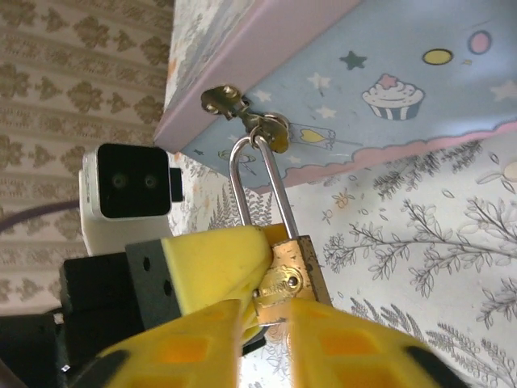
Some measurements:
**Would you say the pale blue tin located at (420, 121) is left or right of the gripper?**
right

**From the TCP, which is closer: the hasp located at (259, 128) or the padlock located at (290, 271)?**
padlock

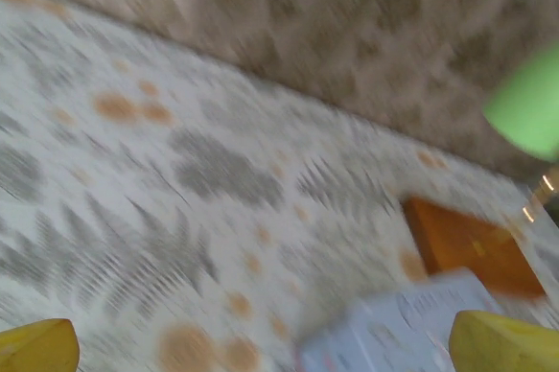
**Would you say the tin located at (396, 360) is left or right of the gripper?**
right

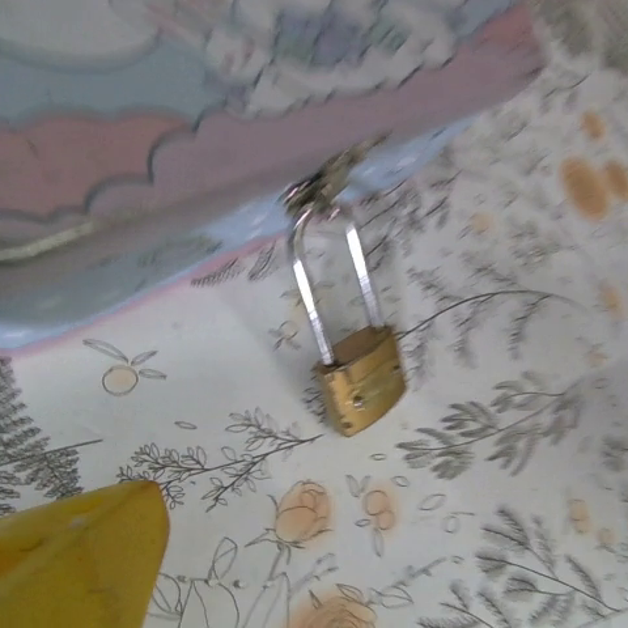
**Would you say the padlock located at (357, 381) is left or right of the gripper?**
left

